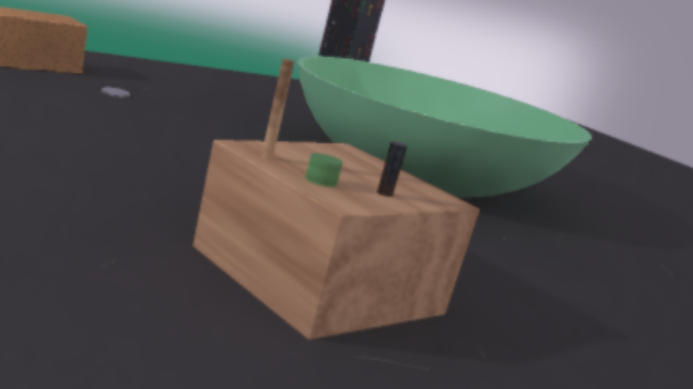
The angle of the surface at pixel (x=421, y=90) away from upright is 26°.
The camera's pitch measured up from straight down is 74°.
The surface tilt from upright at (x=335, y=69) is 21°.
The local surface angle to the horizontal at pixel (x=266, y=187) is 90°.
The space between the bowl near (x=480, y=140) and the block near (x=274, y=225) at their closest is 3 in.
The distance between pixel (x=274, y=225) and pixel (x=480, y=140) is 7 in.
